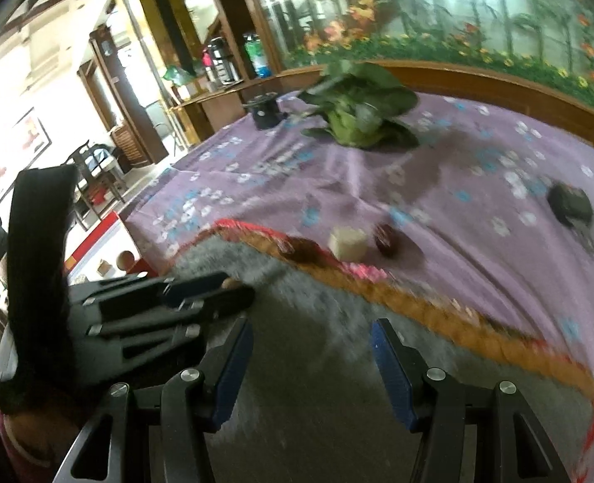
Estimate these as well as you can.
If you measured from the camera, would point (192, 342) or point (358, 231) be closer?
point (192, 342)

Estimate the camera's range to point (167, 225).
about 323 millimetres

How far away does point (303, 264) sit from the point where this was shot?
about 190 millimetres

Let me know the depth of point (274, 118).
about 456 millimetres

